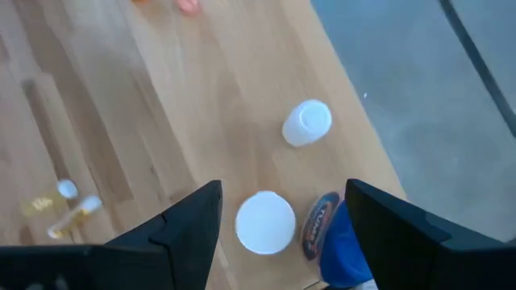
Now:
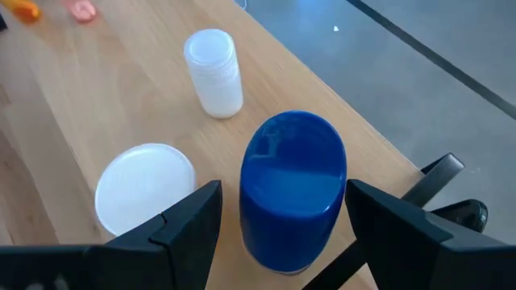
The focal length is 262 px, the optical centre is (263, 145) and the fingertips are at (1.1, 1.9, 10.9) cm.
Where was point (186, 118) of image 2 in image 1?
[267, 138]
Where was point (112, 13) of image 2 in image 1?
[213, 11]
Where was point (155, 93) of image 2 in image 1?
[245, 109]
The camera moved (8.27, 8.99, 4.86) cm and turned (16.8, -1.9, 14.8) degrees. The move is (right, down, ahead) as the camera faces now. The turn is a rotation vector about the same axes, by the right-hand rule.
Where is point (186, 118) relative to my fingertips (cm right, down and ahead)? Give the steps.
Same point in image 1: (267, 138)
Lens distortion: small
Without the rotation = (267, 138) rotated by (-16.8, 1.9, -14.8) degrees = (284, 214)
Disparity in x = 284 - 186 = 98 px
Pixels from centre = 284 - 263 = 21 px
Depth = (focal length * move right - pixels from centre * move ahead) / disparity = (262 * 8.27 - 21 * 4.86) / 98 = (2166.74 - 102.06) / 98 = 2064.68 / 98 = 21.1 cm
Right of the camera = (x - centre x) * depth / focal length = (186 - 263) * 21.1 / 262 = -6.2 cm
Down from the camera = (y - centre y) * depth / focal length = (118 - 145) * 21.1 / 262 = -2.2 cm
Offset = (right, down, depth) - fingertips = (-6.2, -2.2, 21.1) - (1.1, 1.9, 10.9) = (-7.3, -4.1, 10.2) cm
Would closing now pinch that exact spot? no
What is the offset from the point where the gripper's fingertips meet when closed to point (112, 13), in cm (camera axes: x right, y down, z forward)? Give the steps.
Same point in image 1: (213, 11)
Lens distortion: small
Without the rotation = (213, 11) rotated by (-16.8, 1.9, -14.8) degrees = (206, 111)
Disparity in y = 111 - 13 = 98 px
Pixels from centre = 111 - 145 = -34 px
Depth = (focal length * move down - pixels from centre * move ahead) / disparity = (262 * 8.99 - (-34) * 4.86) / 98 = (2355.38 - (-165.24)) / 98 = 2520.62 / 98 = 25.7 cm
Right of the camera ~ -15.1 cm
Down from the camera ~ -13.1 cm
Offset = (right, down, depth) - fingertips = (-15.1, -13.1, 25.7) - (1.1, 1.9, 10.9) = (-16.2, -15.0, 14.8) cm
Would closing now pinch that exact spot? no
